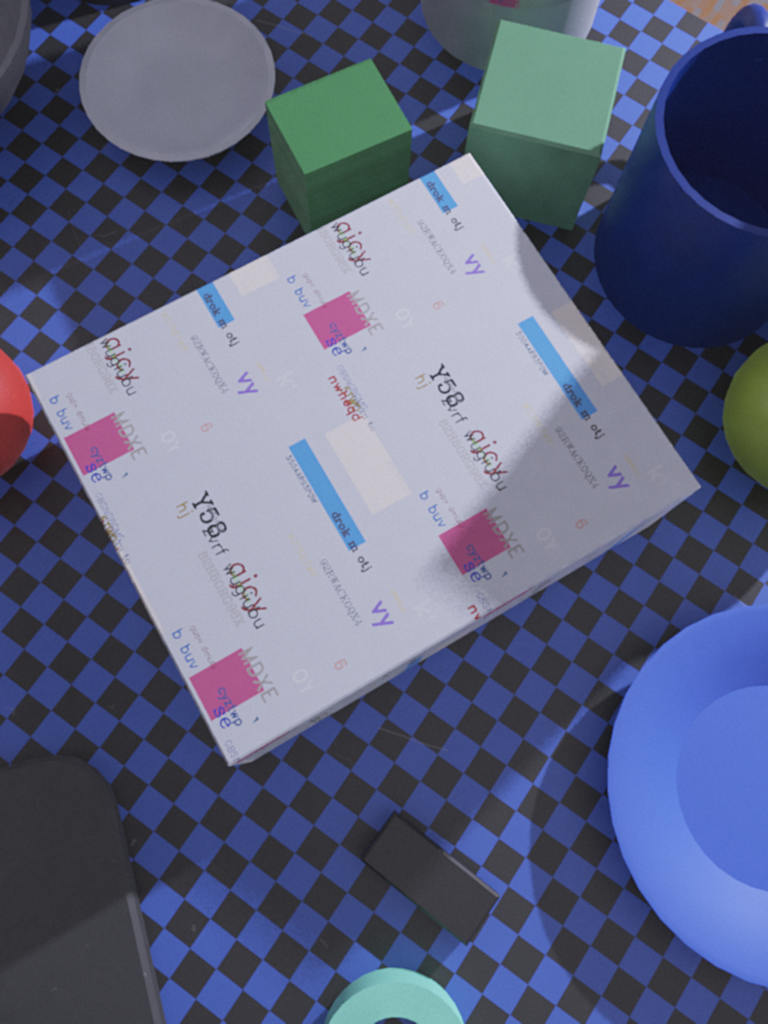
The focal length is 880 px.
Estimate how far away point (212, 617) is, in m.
0.300
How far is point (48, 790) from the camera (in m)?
0.334
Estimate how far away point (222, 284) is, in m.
0.332
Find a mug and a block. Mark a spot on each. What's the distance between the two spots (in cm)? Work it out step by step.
Mug: pixel (673, 232), depth ≈ 33.4 cm
Block: pixel (430, 877), depth ≈ 32.8 cm
Gap in the image plane ≈ 26.0 cm
Depth gap = 33.4 - 32.8 = 0.6 cm
Total distance = √(gap in the image plane² + depth gap²) = √(26.0² + 0.6²) = 26.0 cm
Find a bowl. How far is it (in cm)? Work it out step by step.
Pixel: (177, 79)
Opposite edges: (79, 81), (274, 81)
Apparent size = 274 - 79 = 195 px
Actual size ≈ 9.0 cm
Distance from the camera = focal length × actual size / apparent size = 880 × 9.0 / 195 = 40.6 cm
